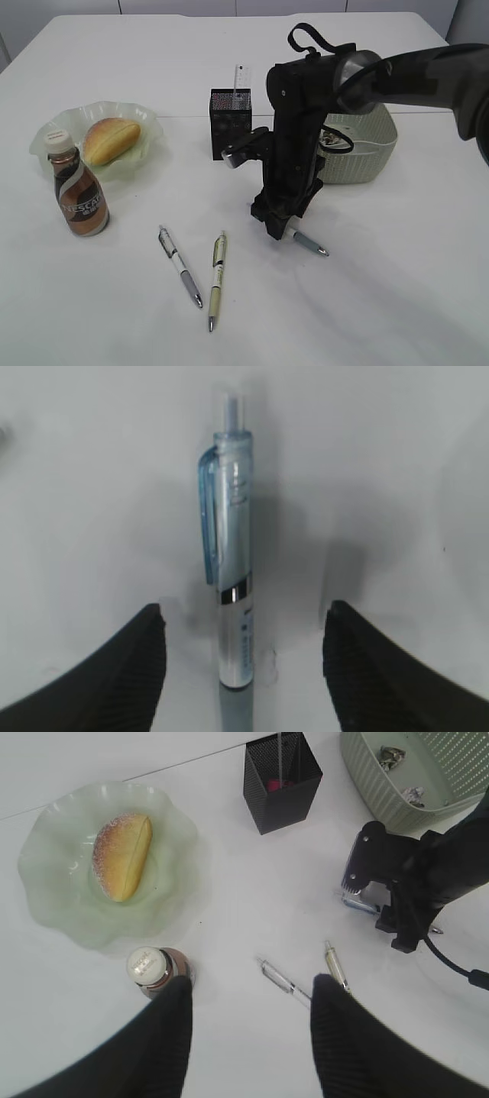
[request] Could you tell me the side and height adjustment to line the gripper up with the light-blue pen at <233, 588>?
[reply] Adjust 3 mm left and 11 mm up.
[request] What's the distance from my viewpoint to the light-blue pen at <233, 588>?
[reply] Roughly 115 mm from the viewpoint.
